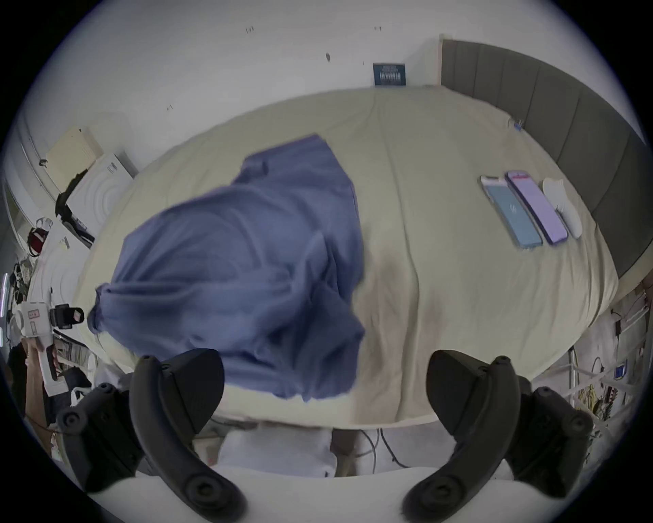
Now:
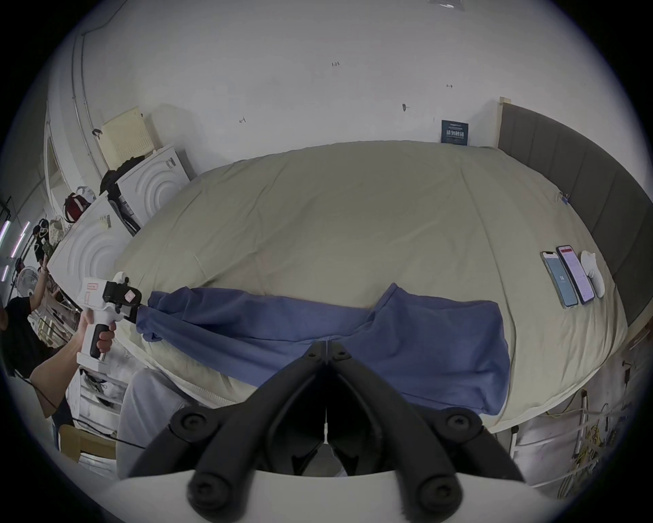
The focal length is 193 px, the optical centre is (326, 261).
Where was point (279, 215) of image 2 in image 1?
[180, 193]
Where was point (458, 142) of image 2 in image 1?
[394, 84]
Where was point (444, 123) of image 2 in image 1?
[376, 66]
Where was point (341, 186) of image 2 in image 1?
[239, 149]
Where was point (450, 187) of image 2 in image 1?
[357, 122]
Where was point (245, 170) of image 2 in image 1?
[172, 156]
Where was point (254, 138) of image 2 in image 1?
[183, 121]
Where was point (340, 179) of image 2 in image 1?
[242, 142]
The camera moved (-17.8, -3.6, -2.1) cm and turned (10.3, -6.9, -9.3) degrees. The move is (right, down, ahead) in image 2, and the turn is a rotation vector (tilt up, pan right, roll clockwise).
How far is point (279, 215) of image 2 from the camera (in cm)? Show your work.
Match in image 1: (180, 193)
Lens distortion: too large to triangulate
Depth by eye ~ 47.9 cm
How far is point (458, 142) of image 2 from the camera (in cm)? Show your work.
Match in image 1: (394, 84)
Lens distortion: too large to triangulate
Depth by eye ~ 82.6 cm
